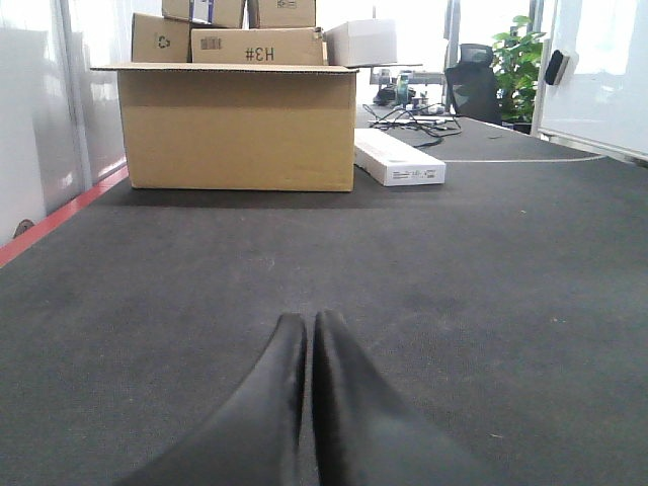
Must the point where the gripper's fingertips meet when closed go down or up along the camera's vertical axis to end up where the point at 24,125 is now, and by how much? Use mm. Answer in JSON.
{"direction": "up", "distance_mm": 188}

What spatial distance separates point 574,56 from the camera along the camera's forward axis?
162.7 cm

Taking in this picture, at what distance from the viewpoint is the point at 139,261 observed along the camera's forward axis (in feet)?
2.181

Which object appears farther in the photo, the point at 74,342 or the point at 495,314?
the point at 495,314

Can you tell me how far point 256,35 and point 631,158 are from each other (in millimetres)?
1075

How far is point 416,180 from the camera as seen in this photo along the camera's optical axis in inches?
42.70

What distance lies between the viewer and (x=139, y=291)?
58.3 centimetres

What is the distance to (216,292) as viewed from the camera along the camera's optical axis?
22.91 inches

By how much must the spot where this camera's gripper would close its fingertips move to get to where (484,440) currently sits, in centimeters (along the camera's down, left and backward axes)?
(12.8, -12.3, -23.8)

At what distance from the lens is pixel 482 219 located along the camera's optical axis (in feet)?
2.825

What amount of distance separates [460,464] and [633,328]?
21.62 inches

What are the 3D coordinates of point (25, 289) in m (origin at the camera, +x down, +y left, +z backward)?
(0.080, 0.330, -0.583)

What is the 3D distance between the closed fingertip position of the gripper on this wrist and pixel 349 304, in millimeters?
440

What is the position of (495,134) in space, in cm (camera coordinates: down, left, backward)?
(-31.3, -67.3, -183.9)

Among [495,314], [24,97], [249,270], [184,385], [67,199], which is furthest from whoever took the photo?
[67,199]

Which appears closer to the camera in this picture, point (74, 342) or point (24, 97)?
point (74, 342)

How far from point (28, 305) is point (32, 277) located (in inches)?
3.10

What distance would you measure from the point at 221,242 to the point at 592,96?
1333 millimetres

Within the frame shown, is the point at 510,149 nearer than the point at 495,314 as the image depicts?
No

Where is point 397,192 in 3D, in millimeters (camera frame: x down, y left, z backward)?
(-55, -175, -1023)

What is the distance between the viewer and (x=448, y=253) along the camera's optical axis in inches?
27.73

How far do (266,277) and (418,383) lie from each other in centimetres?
25.4

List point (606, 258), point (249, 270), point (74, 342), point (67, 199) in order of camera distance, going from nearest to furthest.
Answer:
point (74, 342) → point (249, 270) → point (606, 258) → point (67, 199)

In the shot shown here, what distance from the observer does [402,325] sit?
0.511 metres

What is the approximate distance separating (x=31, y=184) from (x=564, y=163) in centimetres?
123.4

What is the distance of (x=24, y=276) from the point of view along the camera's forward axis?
0.618 metres

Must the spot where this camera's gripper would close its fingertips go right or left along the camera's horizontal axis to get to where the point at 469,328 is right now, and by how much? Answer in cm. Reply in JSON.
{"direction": "right", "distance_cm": 15.9}
